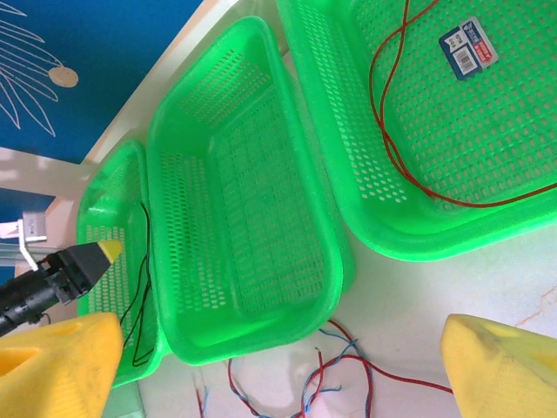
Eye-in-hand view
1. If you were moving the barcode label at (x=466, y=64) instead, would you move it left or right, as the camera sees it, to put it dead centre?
left
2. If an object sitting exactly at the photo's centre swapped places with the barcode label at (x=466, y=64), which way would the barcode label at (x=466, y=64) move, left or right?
left
